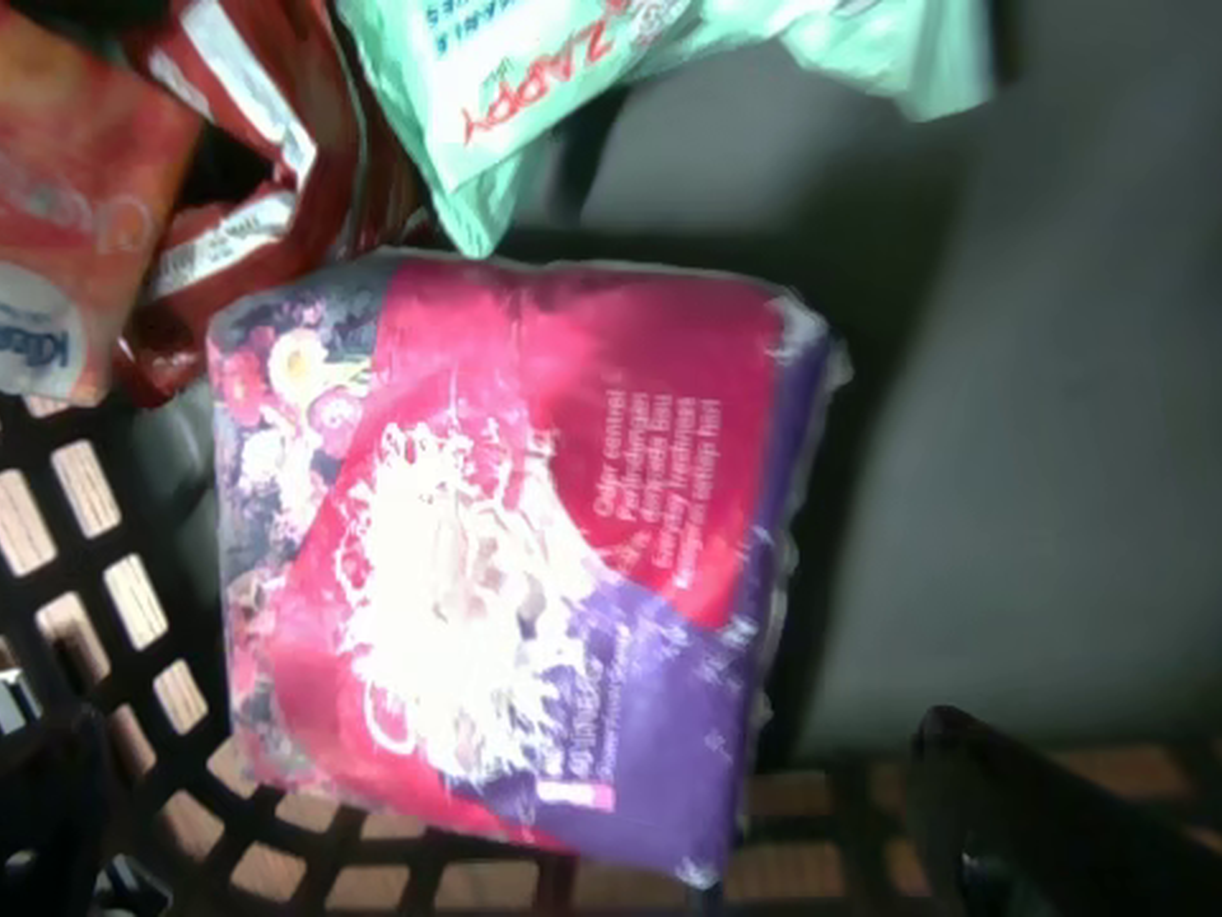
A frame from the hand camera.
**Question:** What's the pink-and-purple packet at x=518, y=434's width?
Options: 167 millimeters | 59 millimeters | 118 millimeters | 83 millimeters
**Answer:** 118 millimeters

